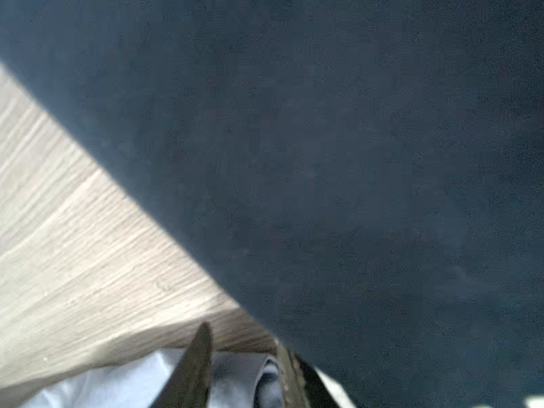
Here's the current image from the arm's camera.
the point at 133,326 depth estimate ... 0.115 m
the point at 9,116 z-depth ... 0.095 m
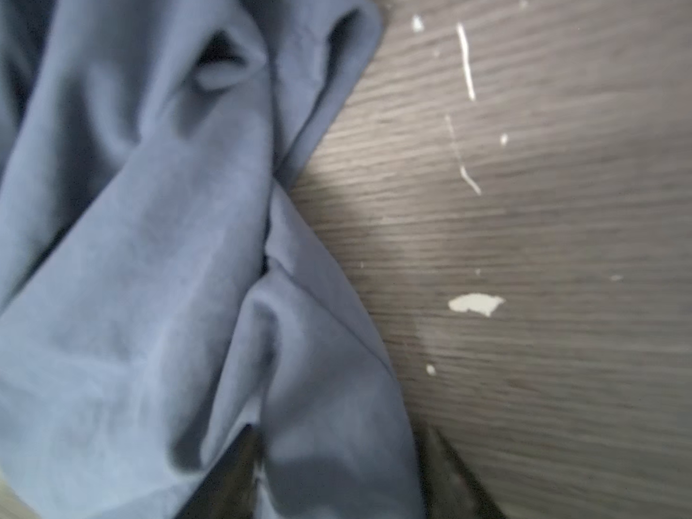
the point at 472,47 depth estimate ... 0.073 m
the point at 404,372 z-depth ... 0.095 m
